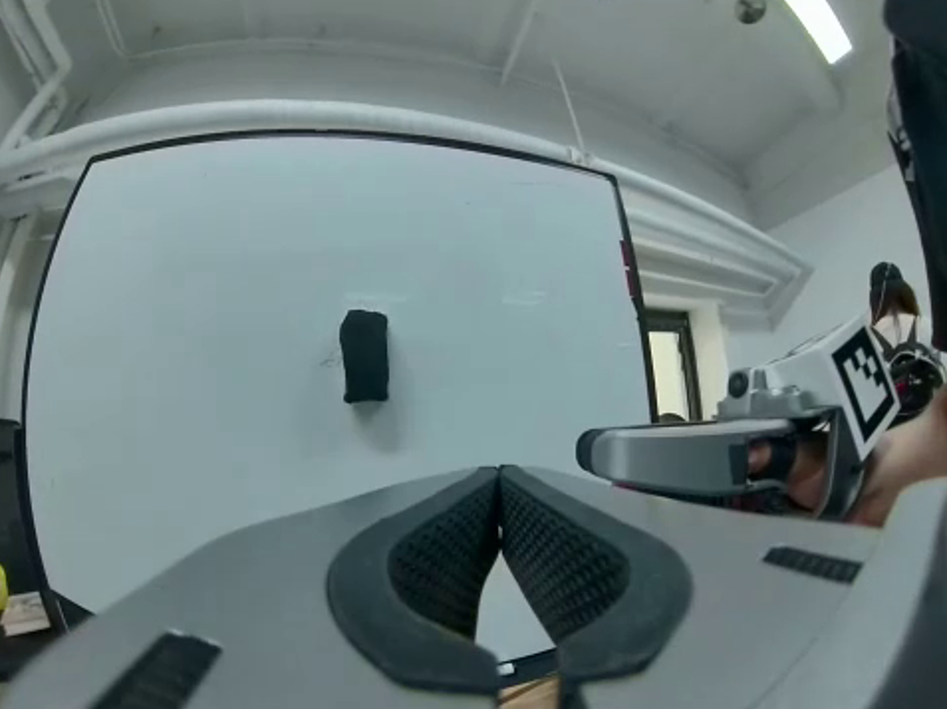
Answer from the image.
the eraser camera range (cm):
35.3
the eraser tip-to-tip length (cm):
11.5
